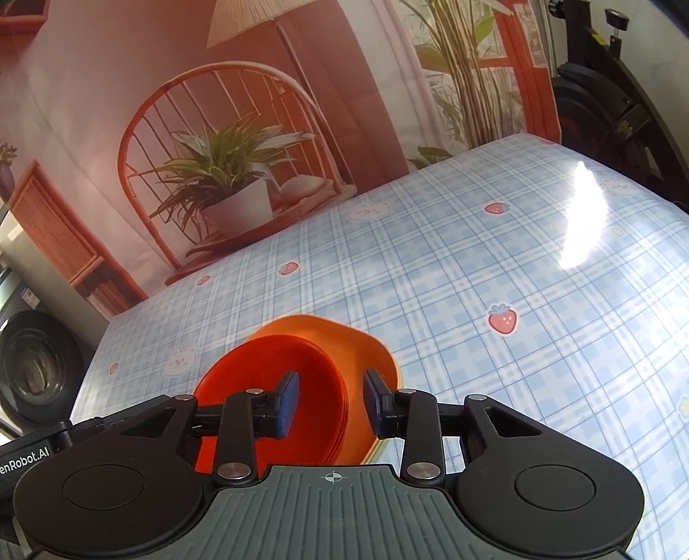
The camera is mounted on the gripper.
> Depth estimate for the red bowls at 244,374, please.
1: 12.0 cm 2: 19.7 cm
2
> Depth estimate for the potted plant at 233,202, please.
1: 58.5 cm 2: 106.8 cm
1
> Depth estimate for the orange bowl at 345,340, please.
1: 15.8 cm 2: 10.1 cm 3: 6.4 cm 4: 24.9 cm
4
> Depth estimate for the point at 567,143, please.
1: 28.5 cm 2: 58.3 cm 3: 118.9 cm 4: 14.0 cm
2
> Depth estimate for the point at 378,191, please.
1: 47.8 cm 2: 78.4 cm 3: 128.6 cm 4: 210.8 cm
1
